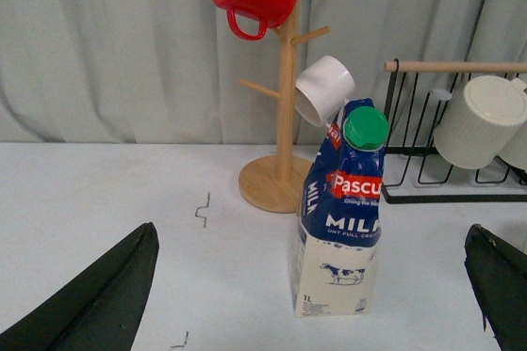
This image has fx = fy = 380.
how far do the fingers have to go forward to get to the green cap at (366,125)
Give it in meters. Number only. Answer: 0.160
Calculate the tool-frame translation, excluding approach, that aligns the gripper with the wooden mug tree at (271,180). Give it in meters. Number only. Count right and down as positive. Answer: -0.006, 0.233
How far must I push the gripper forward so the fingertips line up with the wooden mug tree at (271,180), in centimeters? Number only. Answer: 35.6
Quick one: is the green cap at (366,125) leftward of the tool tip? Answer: no
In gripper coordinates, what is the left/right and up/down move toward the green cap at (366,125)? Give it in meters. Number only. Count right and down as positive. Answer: 0.059, 0.050
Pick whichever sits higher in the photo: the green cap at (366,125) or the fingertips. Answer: the green cap at (366,125)
